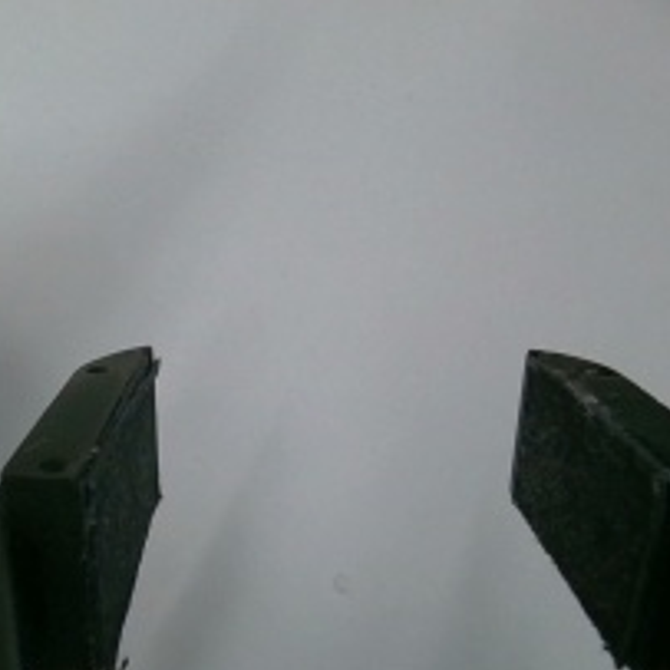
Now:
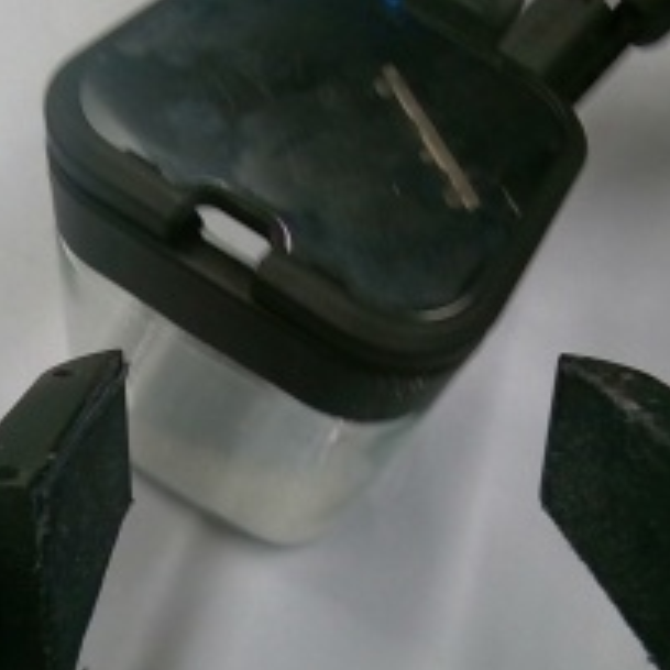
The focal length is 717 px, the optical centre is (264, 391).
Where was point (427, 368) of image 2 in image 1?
moved
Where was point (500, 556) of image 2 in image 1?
[449, 239]
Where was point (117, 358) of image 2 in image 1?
on the gripper
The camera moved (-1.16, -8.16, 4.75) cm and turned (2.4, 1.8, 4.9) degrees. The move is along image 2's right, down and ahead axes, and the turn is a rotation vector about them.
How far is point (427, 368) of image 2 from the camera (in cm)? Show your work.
Match in image 1: it moved, so can't triangulate
Estimated depth ~ 9.7 cm
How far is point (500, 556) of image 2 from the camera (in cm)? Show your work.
Match in image 1: (449, 239)
Lens distortion: small
With the camera's turn undone = (449, 239) rotated by (-2.4, -1.8, -4.9) degrees = (412, 257)
Shift in y = 257 - 556 = -299 px
Pixels from centre = 257 - 391 = -134 px
Depth = (focal length * move down - pixels from centre * move ahead) / shift = (717 * (-8.16) - (-134) * 4.75) / (-299) = (-5850.72 - (-636.5)) / (-299) = -5214.22 / (-299) = 17.4 cm
